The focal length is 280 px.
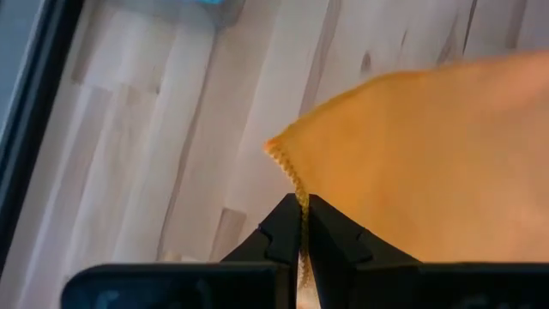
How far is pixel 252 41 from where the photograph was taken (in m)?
0.26

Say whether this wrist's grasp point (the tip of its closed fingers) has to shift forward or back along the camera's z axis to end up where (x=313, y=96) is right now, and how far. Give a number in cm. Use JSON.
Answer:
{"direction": "forward", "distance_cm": 14.5}

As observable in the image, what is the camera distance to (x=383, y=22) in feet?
0.84

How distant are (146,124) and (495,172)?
1.034ft

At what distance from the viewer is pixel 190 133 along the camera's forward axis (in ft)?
0.84

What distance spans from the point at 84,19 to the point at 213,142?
17.3 centimetres

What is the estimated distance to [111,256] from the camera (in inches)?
10.08

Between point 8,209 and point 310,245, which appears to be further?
point 8,209

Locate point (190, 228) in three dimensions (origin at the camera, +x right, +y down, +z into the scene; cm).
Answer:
(-8.0, 6.6, 25.4)

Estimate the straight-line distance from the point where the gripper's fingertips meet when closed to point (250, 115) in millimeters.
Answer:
161

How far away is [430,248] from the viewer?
0.24 meters

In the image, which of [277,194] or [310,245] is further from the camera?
[277,194]

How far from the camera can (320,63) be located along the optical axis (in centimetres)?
25.5

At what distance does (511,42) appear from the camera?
25.0cm

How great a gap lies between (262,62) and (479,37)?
20.0 cm

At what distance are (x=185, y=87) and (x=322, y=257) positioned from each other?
226mm

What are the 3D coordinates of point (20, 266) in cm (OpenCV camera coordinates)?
(-24.1, 10.3, 25.8)

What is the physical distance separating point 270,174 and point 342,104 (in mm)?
92

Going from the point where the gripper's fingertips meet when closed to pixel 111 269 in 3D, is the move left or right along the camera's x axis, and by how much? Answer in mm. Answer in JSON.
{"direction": "left", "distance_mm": 31}

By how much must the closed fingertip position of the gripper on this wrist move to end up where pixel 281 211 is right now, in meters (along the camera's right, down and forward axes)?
(-0.009, -0.002, -0.023)

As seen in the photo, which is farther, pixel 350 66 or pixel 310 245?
pixel 350 66

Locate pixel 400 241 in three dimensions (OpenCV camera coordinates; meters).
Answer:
(0.107, 0.073, 0.239)

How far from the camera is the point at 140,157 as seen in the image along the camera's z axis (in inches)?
10.15

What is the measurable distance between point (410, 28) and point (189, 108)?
21.7 cm

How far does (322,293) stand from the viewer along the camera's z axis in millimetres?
79
